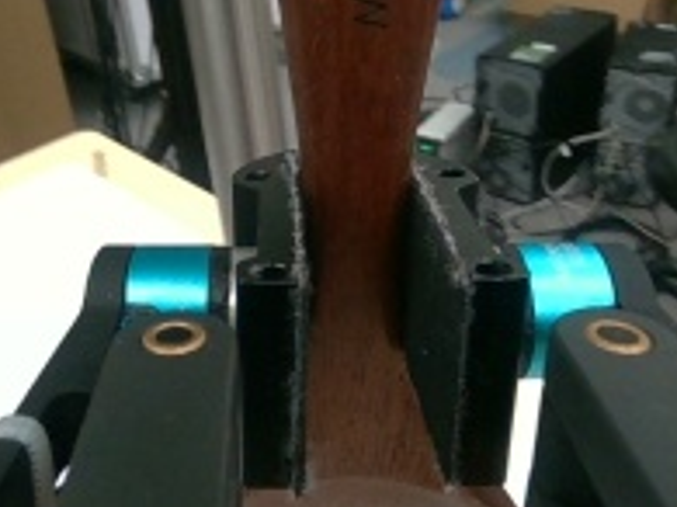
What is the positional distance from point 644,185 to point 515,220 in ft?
0.964

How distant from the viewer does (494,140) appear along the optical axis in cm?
184.9

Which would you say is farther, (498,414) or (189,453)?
(498,414)

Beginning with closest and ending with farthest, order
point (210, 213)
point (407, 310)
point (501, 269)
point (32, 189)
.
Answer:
1. point (501, 269)
2. point (407, 310)
3. point (210, 213)
4. point (32, 189)

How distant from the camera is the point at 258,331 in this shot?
0.077 meters

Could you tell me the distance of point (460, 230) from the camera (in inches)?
3.39

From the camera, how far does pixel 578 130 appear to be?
6.145 ft

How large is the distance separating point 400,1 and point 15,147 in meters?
2.245

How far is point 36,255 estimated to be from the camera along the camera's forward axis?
655 mm

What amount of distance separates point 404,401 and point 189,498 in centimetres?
6.5

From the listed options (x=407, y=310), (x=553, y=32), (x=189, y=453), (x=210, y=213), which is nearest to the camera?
(x=189, y=453)

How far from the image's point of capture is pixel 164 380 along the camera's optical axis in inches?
2.40

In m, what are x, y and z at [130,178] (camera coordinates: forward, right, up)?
(0.768, -0.218, 0.078)

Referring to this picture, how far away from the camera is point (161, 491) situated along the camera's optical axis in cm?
5.0

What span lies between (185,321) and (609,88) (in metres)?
1.800

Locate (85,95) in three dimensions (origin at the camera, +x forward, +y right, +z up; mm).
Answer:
(2500, -874, 543)

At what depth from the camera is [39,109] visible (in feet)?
6.888

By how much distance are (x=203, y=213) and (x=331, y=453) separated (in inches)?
23.46

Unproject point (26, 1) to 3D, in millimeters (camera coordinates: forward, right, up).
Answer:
(1940, -852, 685)

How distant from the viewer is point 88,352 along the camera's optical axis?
2.97 inches

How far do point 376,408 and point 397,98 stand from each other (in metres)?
0.048

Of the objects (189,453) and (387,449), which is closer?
(189,453)

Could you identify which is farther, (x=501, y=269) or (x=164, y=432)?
(x=501, y=269)
